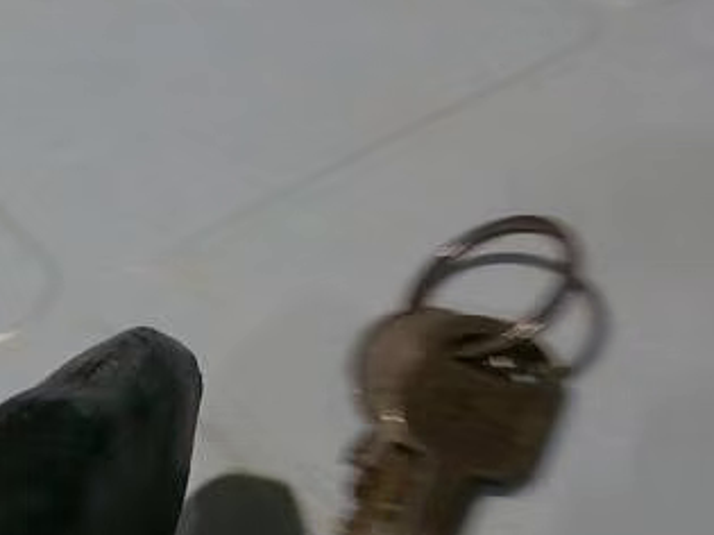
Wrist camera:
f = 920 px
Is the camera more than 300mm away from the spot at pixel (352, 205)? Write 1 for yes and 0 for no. 0
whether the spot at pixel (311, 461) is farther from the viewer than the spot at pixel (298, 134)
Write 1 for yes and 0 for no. 0
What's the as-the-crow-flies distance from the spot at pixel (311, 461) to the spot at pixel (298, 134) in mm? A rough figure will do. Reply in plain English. Close to 74mm.
